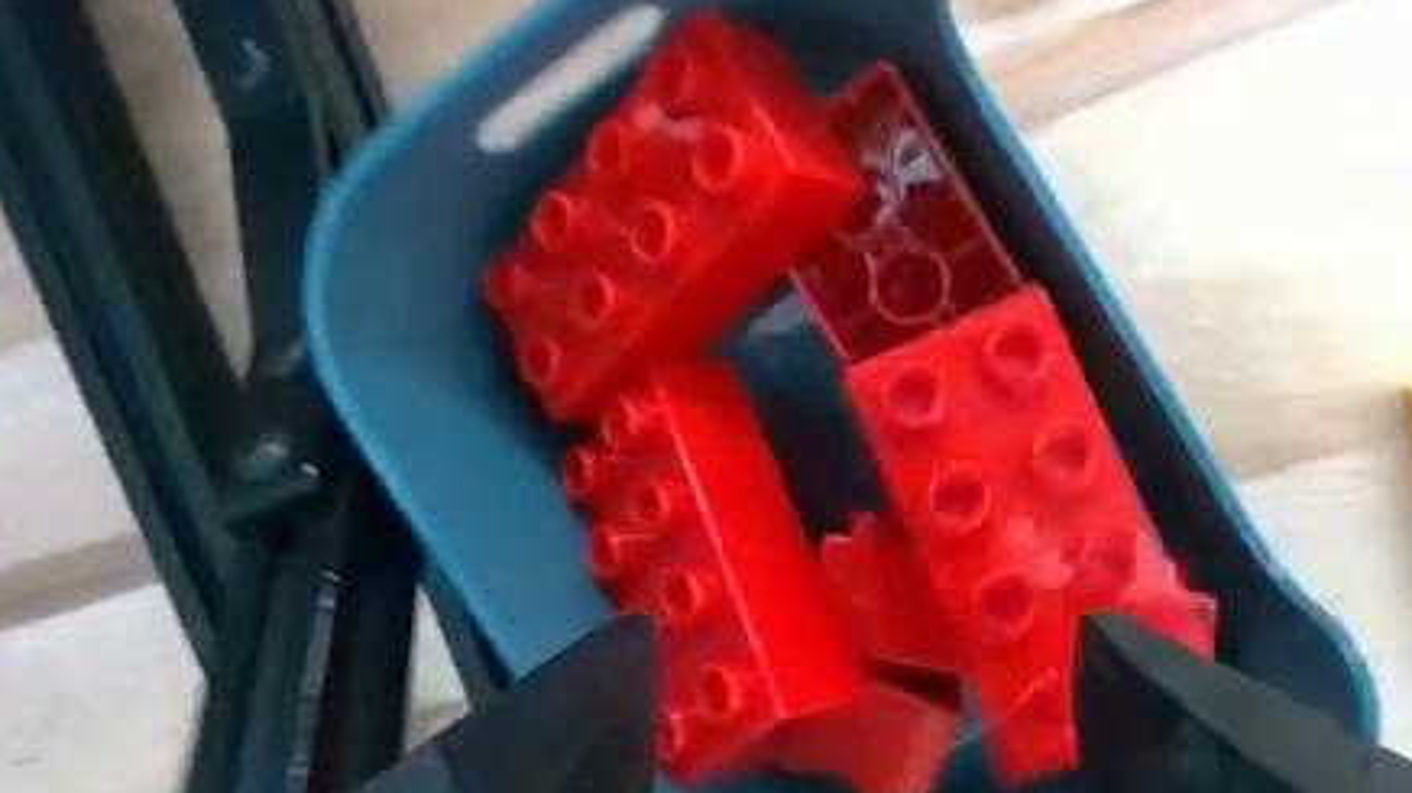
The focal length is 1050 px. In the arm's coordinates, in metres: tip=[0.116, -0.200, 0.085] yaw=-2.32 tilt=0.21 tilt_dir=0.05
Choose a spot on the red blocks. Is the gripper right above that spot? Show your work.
Red blocks: at (963, 500)
Where the gripper would land: (898, 549)
Error right in the image ~ 0.009 m
Error up in the image ~ 0.007 m
Image right, in the arm's axes = (cos(yaw), sin(yaw)) = (cos(-2.32), sin(-2.32)) = (-0.681, -0.732)
Image up, in the arm's axes = (-sin(yaw), cos(yaw)) = (0.732, -0.681)
Move = error right * image right + error up * image up = 0.009 * (-0.681, -0.732) + 0.007 * (0.732, -0.681) = (-0.001, -0.011) m
Target = tip + move = (0.116, -0.200) + (-0.001, -0.011) = (0.115, -0.211) m
Length of the move = sqrt((-0.001)**2 + (-0.011)**2) = 0.011 m
Lined up (within 0.02 m)? 0.011 < 0.02, so yes
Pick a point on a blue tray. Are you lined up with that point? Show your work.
Blue tray: at (403, 377)
Where the gripper would land: (898, 549)
Error right in the image ~ -0.076 m
Error up in the image ~ 0.025 m
Image right, in the arm's axes = (cos(yaw), sin(yaw)) = (cos(-2.32), sin(-2.32)) = (-0.681, -0.732)
Image up, in the arm's axes = (-sin(yaw), cos(yaw)) = (0.732, -0.681)
Move = error right * image right + error up * image up = -0.076 * (-0.681, -0.732) + 0.025 * (0.732, -0.681) = (0.070, 0.039) m
Target = tip + move = (0.116, -0.200) + (0.070, 0.039) = (0.186, -0.161) m
Length of the move = sqrt(0.070**2 + 0.039**2) = 0.080 m
Lined up (within 0.02 m)? 0.080 >= 0.02, so no
